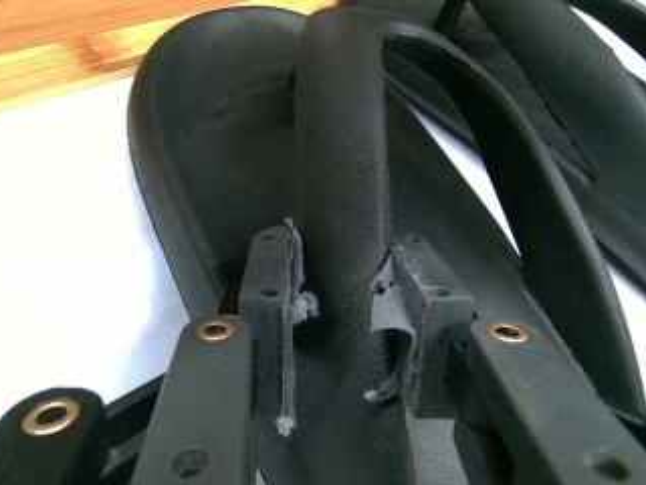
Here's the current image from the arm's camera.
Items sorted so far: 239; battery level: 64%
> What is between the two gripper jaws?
A black flip-flop strap
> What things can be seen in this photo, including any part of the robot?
Black flip-flops, gripper jaws, white surface, wood
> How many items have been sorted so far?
239 items have been sorted so far.
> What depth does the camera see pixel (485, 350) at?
2.6 inches or so.
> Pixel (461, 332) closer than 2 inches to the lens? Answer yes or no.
no
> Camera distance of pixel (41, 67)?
Approximately 6.6 inches.
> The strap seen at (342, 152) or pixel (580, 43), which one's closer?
the strap seen at (342, 152)
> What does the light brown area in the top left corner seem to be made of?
Wood, possibly bamboo
